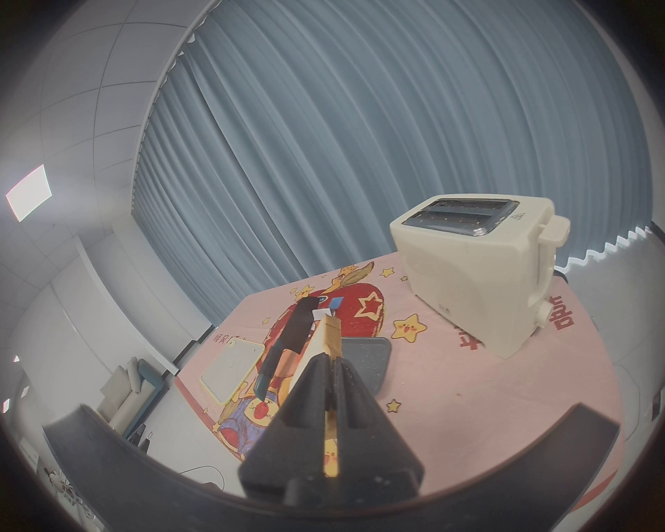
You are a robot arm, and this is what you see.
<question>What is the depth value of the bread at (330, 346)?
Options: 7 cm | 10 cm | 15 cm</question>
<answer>10 cm</answer>
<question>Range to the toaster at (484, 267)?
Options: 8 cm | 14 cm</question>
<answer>14 cm</answer>
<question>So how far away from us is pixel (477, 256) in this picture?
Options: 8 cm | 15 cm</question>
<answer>15 cm</answer>
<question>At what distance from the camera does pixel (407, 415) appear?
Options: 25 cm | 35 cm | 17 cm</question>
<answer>17 cm</answer>
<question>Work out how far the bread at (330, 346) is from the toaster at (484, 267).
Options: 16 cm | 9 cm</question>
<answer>16 cm</answer>
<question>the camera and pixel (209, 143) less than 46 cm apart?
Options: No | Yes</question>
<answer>No</answer>
